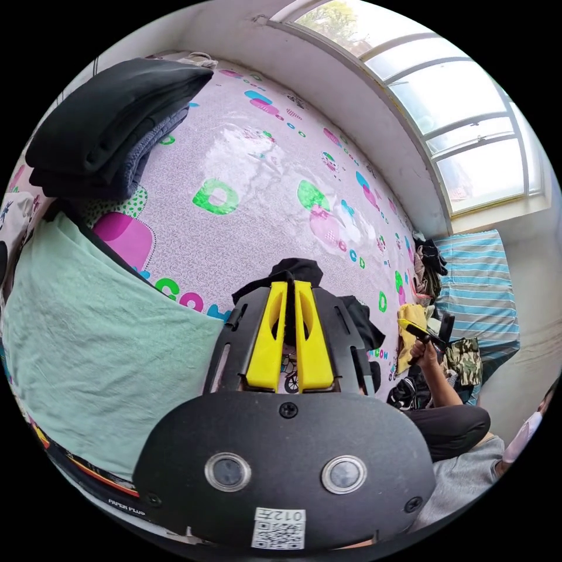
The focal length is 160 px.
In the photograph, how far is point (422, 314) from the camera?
97.0 cm

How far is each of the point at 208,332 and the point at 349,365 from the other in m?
0.201

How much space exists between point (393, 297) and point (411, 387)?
0.559 meters

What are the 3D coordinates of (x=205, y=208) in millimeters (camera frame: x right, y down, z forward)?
(-165, -166, 310)

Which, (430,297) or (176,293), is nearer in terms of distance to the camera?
(176,293)

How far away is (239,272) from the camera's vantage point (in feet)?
1.090

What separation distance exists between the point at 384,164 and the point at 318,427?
1661 mm

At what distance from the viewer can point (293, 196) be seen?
0.454 m

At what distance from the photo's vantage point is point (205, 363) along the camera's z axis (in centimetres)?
19.7

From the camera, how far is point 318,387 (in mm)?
61

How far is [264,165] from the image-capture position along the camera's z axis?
16.33 inches

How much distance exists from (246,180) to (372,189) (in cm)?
92.2

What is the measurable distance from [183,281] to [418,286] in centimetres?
154.0

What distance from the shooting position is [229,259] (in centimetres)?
32.3

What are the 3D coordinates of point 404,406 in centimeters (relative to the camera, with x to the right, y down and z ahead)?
(68.2, 67.8, 61.9)

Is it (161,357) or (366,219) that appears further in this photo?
(366,219)

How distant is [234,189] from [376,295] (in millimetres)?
656

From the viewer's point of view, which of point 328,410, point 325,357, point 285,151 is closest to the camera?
point 328,410

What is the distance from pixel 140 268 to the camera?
23.0cm

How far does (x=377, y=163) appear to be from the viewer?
1022mm

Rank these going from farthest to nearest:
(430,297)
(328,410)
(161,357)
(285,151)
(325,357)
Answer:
(430,297)
(285,151)
(161,357)
(325,357)
(328,410)

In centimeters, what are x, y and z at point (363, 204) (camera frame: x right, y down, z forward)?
(41.2, -41.3, 73.0)
